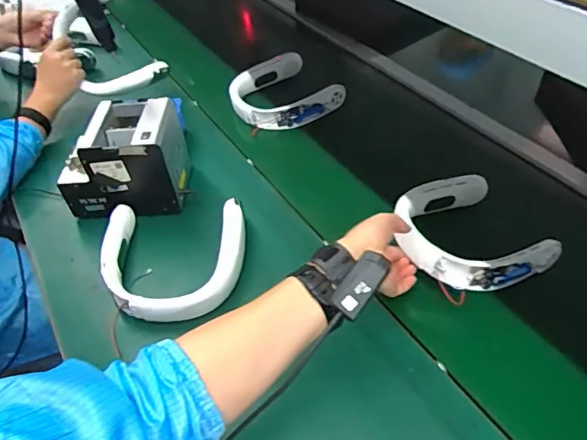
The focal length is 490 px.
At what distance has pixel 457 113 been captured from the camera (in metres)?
1.028

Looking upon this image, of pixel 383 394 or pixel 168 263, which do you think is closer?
pixel 383 394

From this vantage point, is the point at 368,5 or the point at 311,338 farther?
the point at 368,5

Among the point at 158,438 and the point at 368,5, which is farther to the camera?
the point at 368,5

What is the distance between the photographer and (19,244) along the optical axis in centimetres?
105.2

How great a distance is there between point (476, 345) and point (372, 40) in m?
0.987

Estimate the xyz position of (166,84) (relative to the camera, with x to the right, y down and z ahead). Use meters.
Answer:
(-0.272, -0.292, 1.047)

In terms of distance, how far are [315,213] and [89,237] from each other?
0.445 metres

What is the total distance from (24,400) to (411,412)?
1.344ft

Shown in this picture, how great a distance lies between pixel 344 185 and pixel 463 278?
42.3 centimetres

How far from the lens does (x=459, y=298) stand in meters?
0.621

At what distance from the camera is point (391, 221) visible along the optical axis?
2.049 ft

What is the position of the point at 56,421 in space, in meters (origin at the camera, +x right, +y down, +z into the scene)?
(-0.171, 0.146, 0.353)

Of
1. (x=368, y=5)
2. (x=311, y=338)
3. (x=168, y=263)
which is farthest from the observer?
(x=368, y=5)

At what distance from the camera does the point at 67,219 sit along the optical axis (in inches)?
32.52

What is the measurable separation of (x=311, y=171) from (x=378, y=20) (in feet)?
1.847

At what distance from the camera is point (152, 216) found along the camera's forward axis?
822 mm

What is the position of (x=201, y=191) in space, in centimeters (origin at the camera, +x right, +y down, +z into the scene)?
(-16.3, -5.1, 86.4)

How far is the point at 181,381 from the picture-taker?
16.98 inches

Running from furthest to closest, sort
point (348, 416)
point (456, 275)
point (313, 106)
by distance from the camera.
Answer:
point (313, 106)
point (456, 275)
point (348, 416)

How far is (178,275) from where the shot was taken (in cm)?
74.5

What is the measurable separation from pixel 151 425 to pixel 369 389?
29.3cm

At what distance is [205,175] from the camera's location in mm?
889
